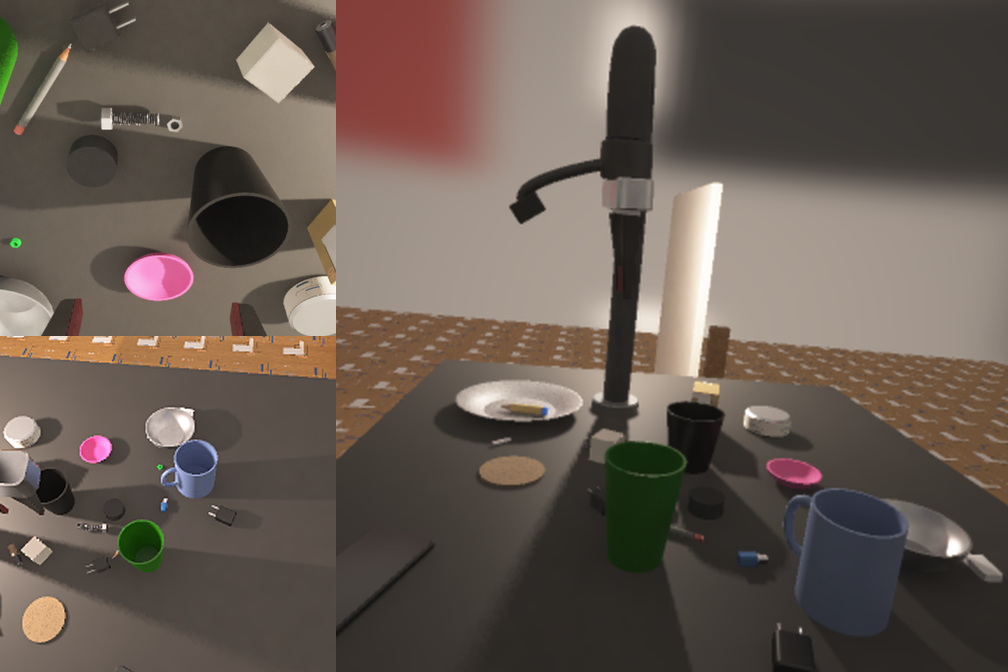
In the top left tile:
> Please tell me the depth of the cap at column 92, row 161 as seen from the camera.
390 mm
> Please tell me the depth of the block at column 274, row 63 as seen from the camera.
319 mm
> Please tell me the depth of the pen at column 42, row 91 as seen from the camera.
361 mm
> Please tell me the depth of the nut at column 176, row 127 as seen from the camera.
391 mm
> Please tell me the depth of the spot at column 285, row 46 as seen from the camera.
312 mm
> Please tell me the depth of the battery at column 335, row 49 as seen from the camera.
340 mm
